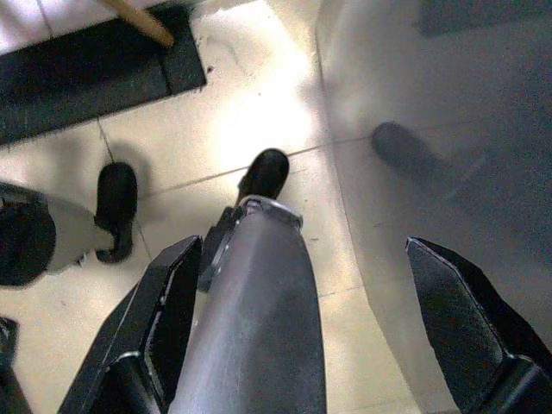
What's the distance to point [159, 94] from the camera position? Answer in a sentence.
Measured from the camera, point [159, 94] is 60.5 centimeters away.

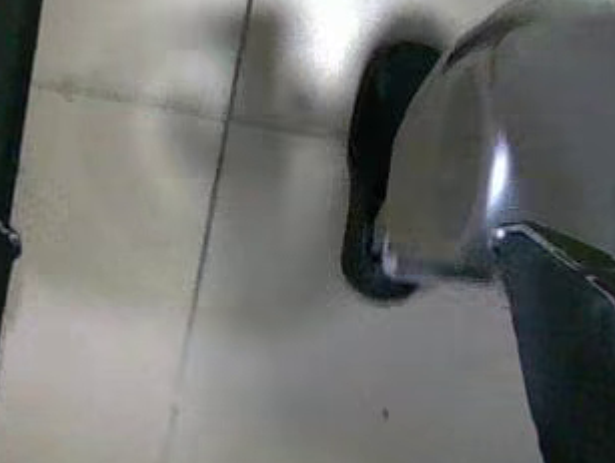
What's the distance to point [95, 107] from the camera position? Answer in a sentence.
Measured from the camera, point [95, 107] is 62.4 centimeters away.

